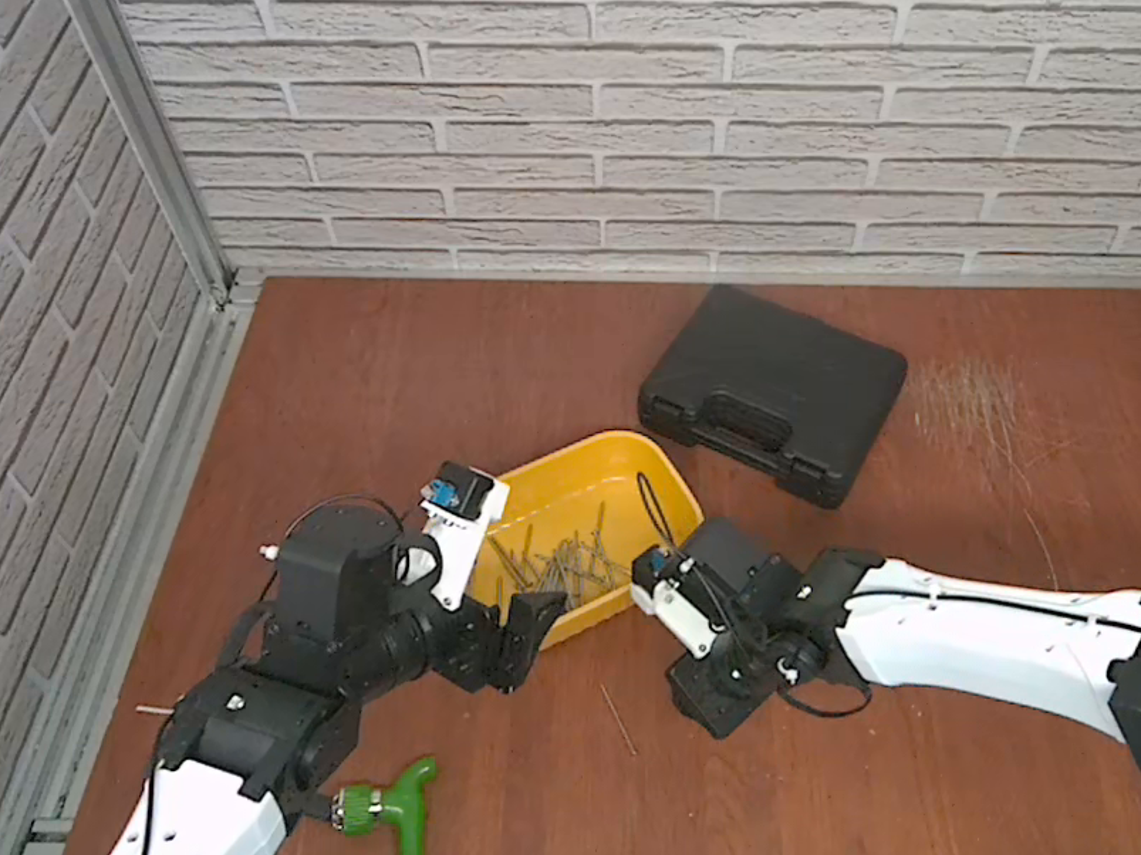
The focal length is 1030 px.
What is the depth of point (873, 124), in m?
1.104
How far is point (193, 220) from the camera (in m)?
1.174
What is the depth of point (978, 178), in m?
1.162
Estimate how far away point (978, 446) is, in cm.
108.4
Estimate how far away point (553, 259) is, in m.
1.253
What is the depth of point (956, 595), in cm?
59.2
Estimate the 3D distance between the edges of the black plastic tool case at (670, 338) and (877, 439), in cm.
24.1
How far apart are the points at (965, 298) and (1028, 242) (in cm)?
10.3
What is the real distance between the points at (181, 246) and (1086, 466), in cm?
103.5
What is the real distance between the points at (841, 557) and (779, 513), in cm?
35.6
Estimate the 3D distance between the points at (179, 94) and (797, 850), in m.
0.949
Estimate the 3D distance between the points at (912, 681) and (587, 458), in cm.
45.5
